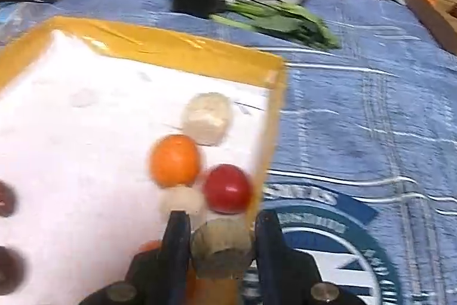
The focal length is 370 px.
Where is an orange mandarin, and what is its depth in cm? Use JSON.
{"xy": [174, 159], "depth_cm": 21.6}
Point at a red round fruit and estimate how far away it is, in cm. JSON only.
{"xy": [226, 189], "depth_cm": 20.5}
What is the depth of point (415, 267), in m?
0.195
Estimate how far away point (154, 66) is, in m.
0.325
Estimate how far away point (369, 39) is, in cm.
42.7
